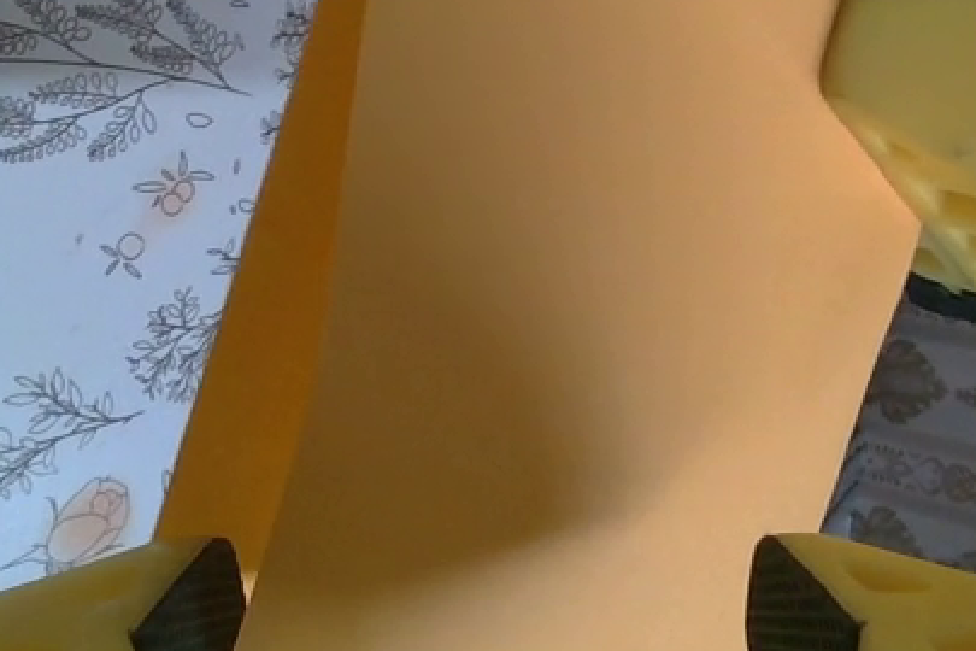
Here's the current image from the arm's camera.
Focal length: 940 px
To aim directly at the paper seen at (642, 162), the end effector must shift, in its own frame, up.
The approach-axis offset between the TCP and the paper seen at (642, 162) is 0.029 m.
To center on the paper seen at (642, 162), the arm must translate right.
